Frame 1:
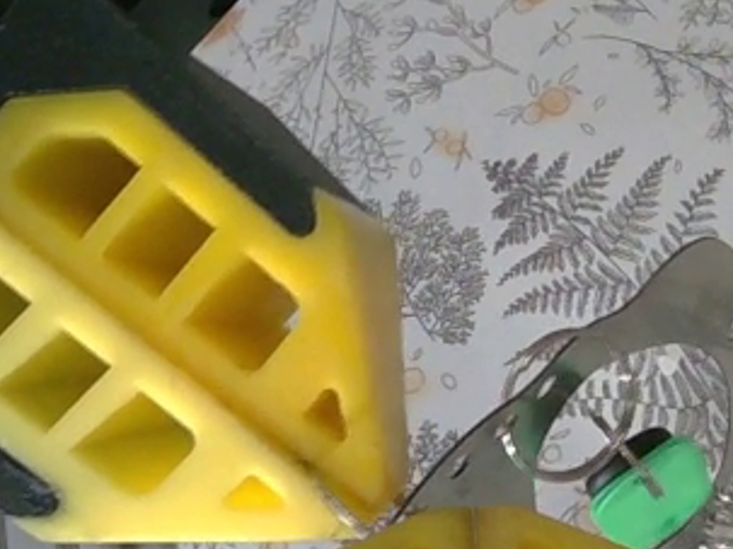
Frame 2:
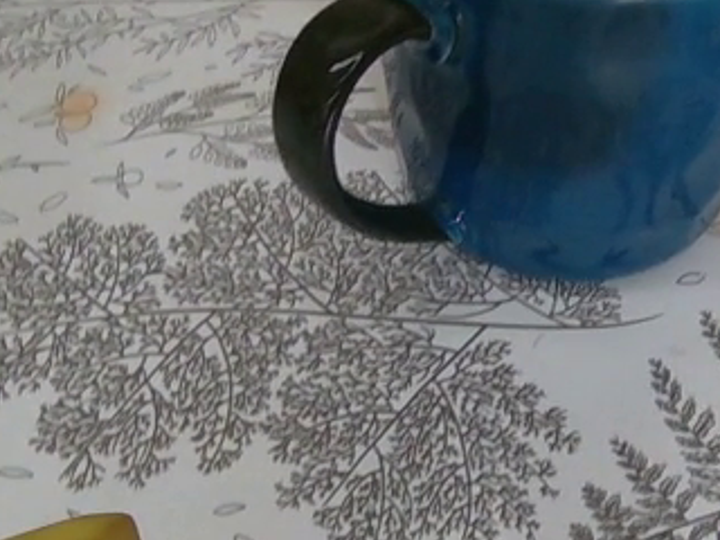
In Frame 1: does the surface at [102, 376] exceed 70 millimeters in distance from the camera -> Yes.
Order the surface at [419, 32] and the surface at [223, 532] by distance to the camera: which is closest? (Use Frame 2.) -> The surface at [419, 32].
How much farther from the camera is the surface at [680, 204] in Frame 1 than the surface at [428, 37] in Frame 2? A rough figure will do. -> 180 millimeters.
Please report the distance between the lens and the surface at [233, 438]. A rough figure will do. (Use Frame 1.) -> 109 millimeters.
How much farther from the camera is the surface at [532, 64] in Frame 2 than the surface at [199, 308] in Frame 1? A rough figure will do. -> 35 millimeters.
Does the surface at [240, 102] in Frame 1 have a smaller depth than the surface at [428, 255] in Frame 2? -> Yes.
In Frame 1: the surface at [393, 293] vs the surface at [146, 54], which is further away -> The surface at [393, 293].
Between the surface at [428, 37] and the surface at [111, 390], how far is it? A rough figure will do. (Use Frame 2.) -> 105 millimeters.
